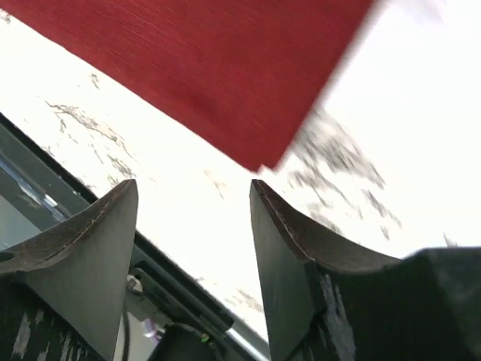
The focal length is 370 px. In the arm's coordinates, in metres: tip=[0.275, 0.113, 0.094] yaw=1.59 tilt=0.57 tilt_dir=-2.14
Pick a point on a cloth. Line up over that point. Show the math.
Cloth: at (222, 17)
Going straight down, the gripper lands at: (259, 110)
Offset right in the image ≈ -0.024 m
Offset up in the image ≈ 0.049 m
Image right, in the arm's axes = (cos(yaw), sin(yaw)) = (cos(1.59), sin(1.59)) = (-0.019, 1.000)
Image up, in the arm's axes = (-sin(yaw), cos(yaw)) = (-1.000, -0.019)
Move = offset right · image right + offset up · image up = -0.024 · (-0.019, 1.000) + 0.049 · (-1.000, -0.019) = (-0.049, -0.025) m
Target = tip + move = (0.275, 0.113) + (-0.049, -0.025) = (0.226, 0.088) m
Distance to move = √((-0.049)² + (-0.025)²) = 0.055 m
Lined up before the move (within 0.02 m)? 0.055 ≥ 0.02, so no
